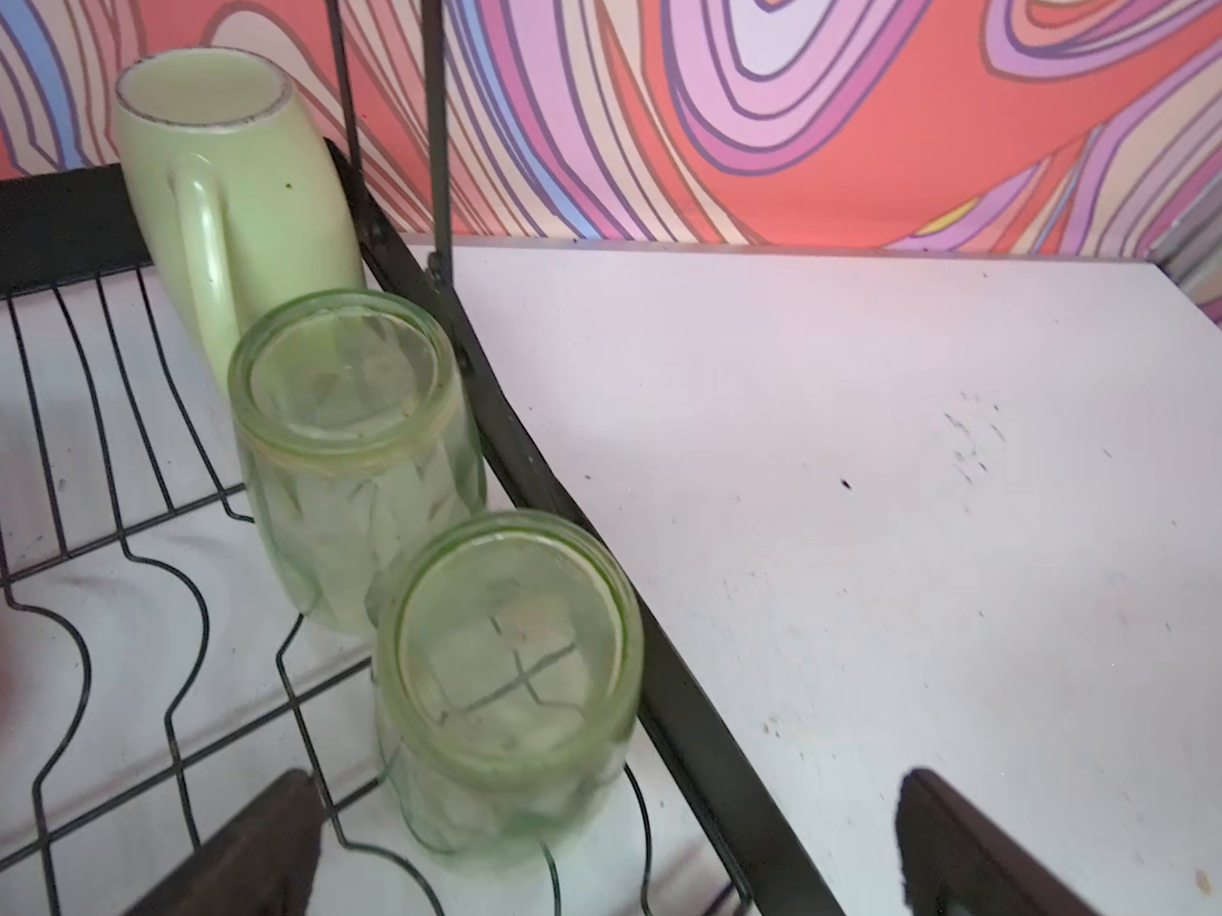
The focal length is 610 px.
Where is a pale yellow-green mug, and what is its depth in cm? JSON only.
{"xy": [233, 176], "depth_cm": 21.4}
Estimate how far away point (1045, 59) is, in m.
0.414
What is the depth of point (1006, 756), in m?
0.263
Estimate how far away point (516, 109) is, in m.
0.380
